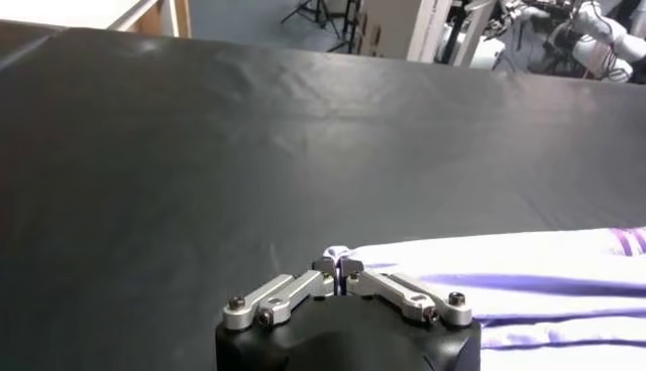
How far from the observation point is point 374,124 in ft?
1.238

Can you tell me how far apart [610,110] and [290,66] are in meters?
0.487

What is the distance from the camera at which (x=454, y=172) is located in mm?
330

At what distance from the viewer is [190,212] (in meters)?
0.248

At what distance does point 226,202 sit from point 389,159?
16.4cm

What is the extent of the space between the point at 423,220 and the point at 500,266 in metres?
0.066

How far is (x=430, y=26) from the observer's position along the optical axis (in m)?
1.167

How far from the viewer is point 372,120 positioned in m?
0.382

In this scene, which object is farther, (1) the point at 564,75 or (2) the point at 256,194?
(1) the point at 564,75

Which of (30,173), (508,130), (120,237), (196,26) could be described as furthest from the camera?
(196,26)

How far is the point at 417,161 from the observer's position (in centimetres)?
33.6

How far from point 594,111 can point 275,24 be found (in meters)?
2.982

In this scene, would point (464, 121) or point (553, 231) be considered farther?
point (464, 121)

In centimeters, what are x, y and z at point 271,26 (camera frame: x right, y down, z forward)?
(-46.8, -142.8, 294.9)

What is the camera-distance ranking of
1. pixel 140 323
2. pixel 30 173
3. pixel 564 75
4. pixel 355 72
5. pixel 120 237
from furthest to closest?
pixel 564 75, pixel 355 72, pixel 30 173, pixel 120 237, pixel 140 323

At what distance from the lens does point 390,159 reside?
1.091 ft

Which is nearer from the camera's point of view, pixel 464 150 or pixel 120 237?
pixel 120 237

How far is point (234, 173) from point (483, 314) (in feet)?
0.727

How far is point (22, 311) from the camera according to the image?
181 mm

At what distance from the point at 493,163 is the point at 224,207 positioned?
277 mm

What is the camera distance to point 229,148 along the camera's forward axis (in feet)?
1.016

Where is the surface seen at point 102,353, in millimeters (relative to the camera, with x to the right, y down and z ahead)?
(-115, 87, 171)

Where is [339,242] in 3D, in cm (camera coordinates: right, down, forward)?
(1.2, 4.1, 24.7)
